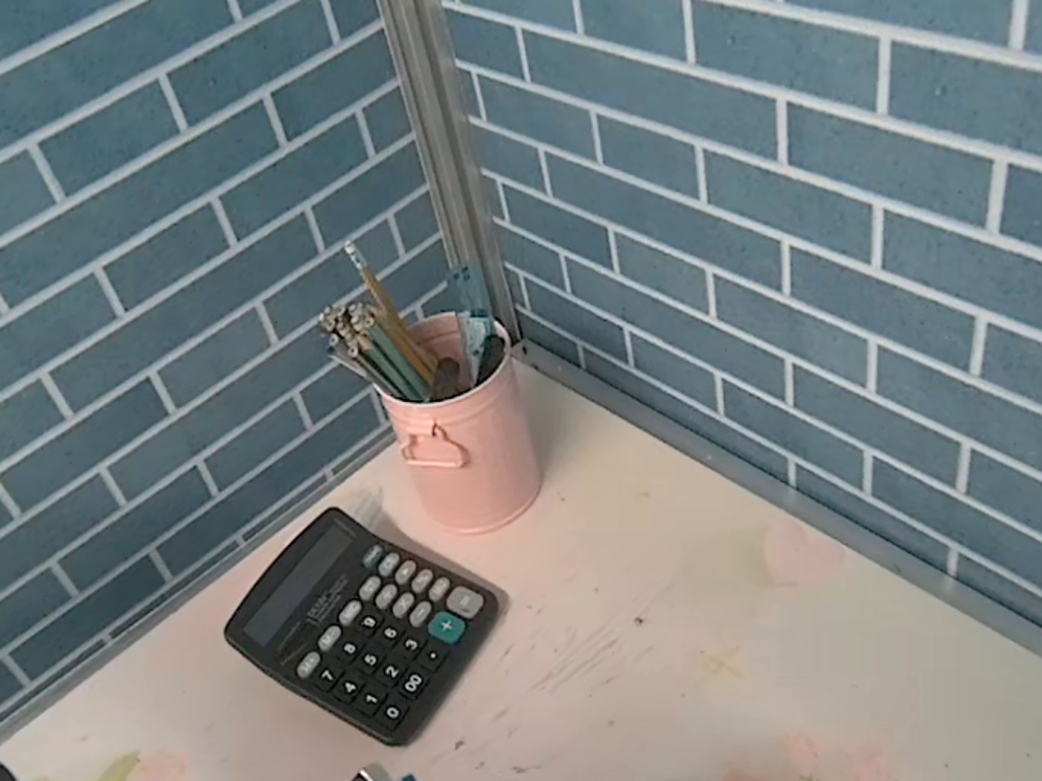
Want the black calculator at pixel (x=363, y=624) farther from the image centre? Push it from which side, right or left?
right
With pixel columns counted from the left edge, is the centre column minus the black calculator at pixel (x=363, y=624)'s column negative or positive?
positive
